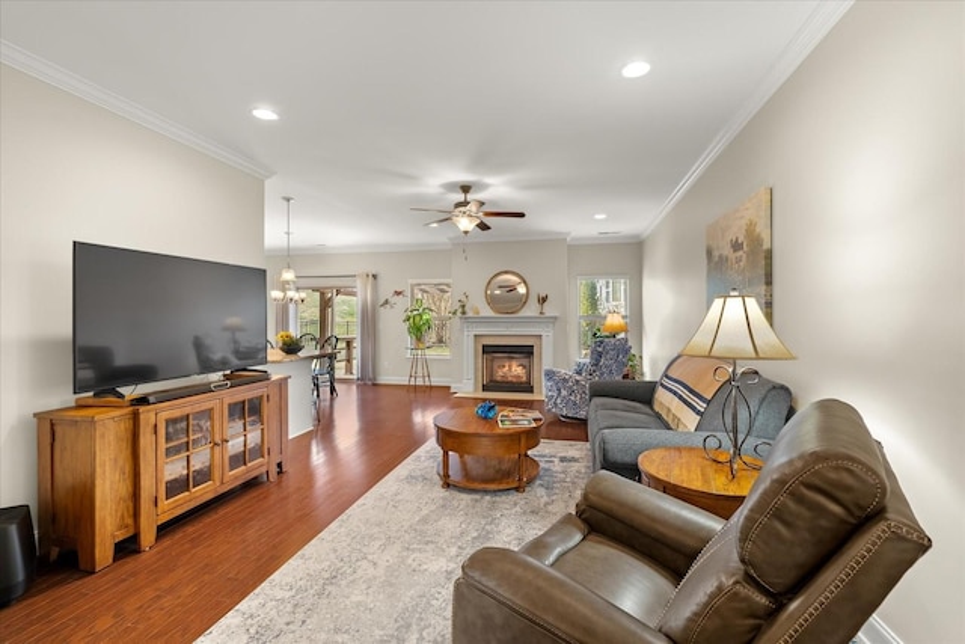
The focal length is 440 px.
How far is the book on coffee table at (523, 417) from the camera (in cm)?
343.1
